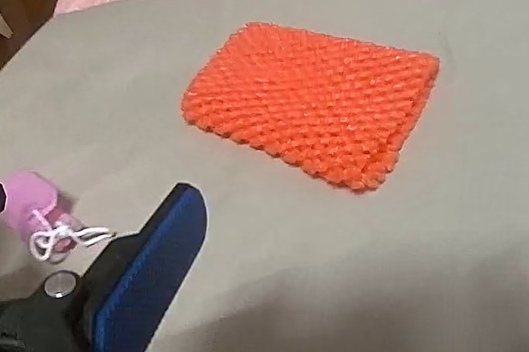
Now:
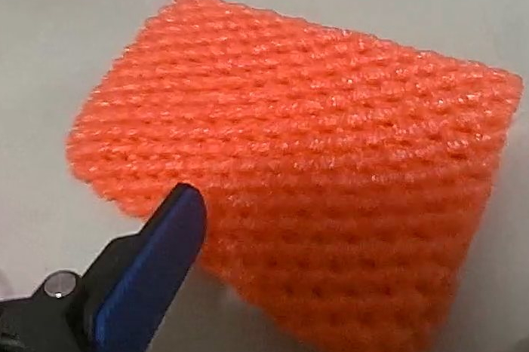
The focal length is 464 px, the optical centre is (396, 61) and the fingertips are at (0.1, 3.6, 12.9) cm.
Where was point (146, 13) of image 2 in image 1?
[222, 37]
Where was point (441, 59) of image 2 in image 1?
[397, 53]
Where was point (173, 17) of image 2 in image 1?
[247, 35]
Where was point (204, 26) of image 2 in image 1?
[268, 39]
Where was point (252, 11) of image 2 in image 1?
[294, 30]
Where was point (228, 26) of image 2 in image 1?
[282, 39]
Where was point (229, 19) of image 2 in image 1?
[281, 35]
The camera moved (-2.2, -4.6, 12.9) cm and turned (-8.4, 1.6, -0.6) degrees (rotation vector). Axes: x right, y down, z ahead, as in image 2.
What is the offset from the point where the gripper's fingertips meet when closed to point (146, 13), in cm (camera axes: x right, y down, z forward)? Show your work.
Same point in image 1: (222, 37)
Lens distortion: too large to triangulate
Estimated depth: about 21.0 cm
Right of the camera: about -12.7 cm
Down from the camera: about -2.5 cm
Offset = (right, down, depth) - fingertips = (-12.7, -2.5, 21.0) - (0.1, 3.6, 12.9) = (-12.8, -6.1, 8.1) cm
Between the fingers? no
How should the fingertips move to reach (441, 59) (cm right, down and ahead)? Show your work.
Same point in image 1: (397, 53)
Lens distortion: small
Without the rotation = (397, 53) rotated by (8.4, -1.6, 0.6) degrees = (384, -16)
Disparity in y = -16 - 59 = -75 px
Pixels from centre = -16 - 61 = -77 px
Depth = (focal length * move down - pixels from centre * move ahead) / disparity = (464 * (-4.6) - (-77) * 12.9) / (-75) = (-2134.4 - (-993.3)) / (-75) = -1141.1 / (-75) = 15.2 cm
Right of the camera = (x - centre x) * depth / focal length = (441 - 396) * 15.2 / 464 = 1.5 cm
Down from the camera = (y - centre y) * depth / focal length = (59 - 61) * 15.2 / 464 = -0.1 cm
Offset = (right, down, depth) - fingertips = (1.5, -0.1, 15.2) - (0.1, 3.6, 12.9) = (1.4, -3.7, 2.3) cm
Between the fingers? no
